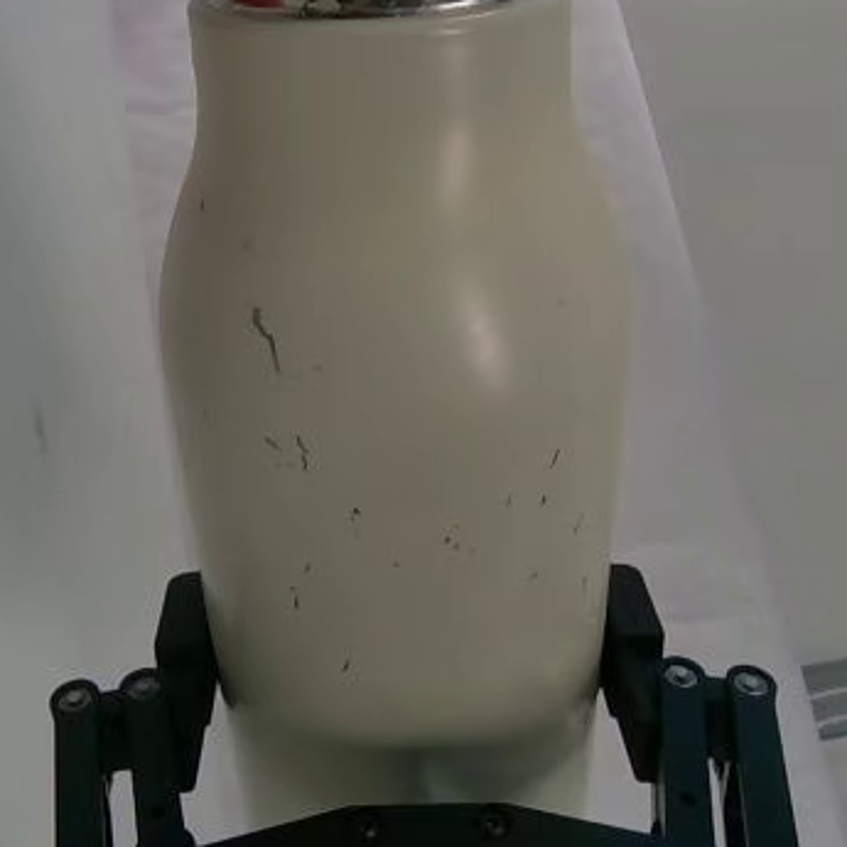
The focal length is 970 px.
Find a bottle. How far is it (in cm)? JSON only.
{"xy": [391, 310], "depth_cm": 12.1}
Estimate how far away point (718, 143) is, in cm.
76.1
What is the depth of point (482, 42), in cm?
11.3
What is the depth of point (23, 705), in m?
0.289
